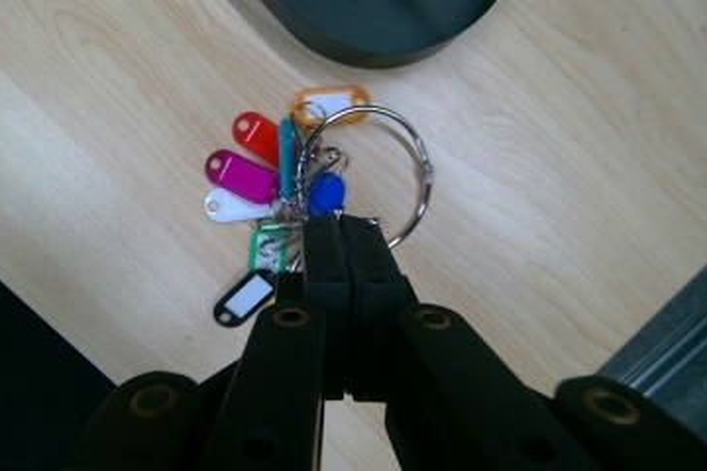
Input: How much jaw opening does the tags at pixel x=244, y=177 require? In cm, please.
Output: 2.0 cm
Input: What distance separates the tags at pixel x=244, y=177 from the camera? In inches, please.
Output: 10.2 in
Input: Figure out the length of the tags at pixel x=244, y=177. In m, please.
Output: 0.048 m
